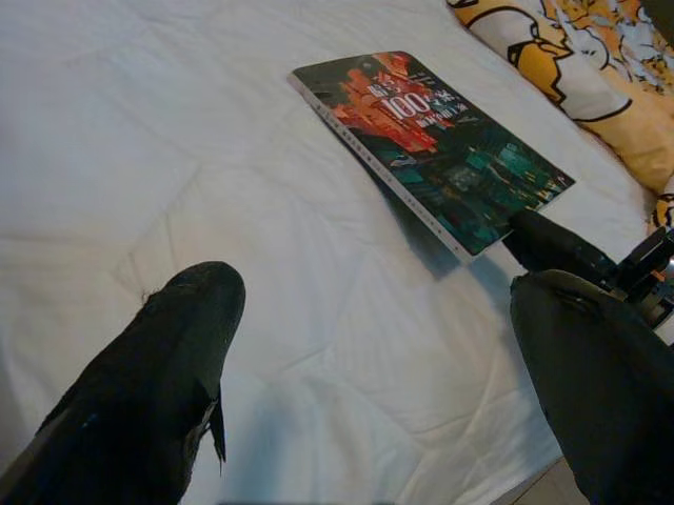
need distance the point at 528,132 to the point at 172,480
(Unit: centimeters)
52.8 cm
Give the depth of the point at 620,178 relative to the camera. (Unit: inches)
22.1 in
